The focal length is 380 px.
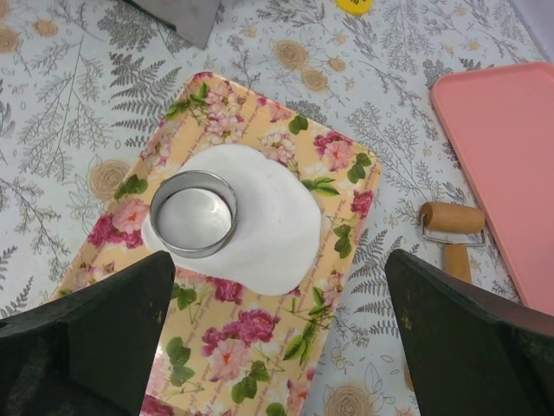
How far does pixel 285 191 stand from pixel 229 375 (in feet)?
0.548

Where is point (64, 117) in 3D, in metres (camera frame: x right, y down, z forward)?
(-0.196, -0.084, 0.347)

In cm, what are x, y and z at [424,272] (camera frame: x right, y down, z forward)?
(4.3, 1.9, 10.9)

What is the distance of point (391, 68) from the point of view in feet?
1.484

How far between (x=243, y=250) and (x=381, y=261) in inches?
5.49

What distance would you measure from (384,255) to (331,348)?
106 millimetres

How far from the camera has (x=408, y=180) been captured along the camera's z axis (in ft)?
1.332

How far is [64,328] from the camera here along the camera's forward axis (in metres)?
0.075

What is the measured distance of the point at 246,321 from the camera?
1.048ft

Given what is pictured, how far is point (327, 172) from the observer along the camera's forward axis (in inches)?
15.11

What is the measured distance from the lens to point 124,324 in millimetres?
100

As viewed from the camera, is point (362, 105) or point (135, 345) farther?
point (362, 105)

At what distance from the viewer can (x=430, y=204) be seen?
0.377 meters

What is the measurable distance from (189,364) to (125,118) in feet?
0.760

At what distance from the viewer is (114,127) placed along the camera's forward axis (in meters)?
0.354

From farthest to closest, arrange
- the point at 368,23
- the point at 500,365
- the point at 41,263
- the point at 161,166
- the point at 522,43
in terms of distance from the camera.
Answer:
the point at 522,43, the point at 368,23, the point at 161,166, the point at 41,263, the point at 500,365

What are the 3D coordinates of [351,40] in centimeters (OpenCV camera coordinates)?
(9.1, -20.3, 45.2)

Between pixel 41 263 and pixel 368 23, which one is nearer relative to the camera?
pixel 41 263

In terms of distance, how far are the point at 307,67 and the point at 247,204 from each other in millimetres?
187

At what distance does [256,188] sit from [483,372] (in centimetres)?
28.3

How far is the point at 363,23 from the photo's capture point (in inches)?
18.33

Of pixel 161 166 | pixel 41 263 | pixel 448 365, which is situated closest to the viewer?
pixel 448 365

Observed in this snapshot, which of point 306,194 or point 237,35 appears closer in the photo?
point 306,194
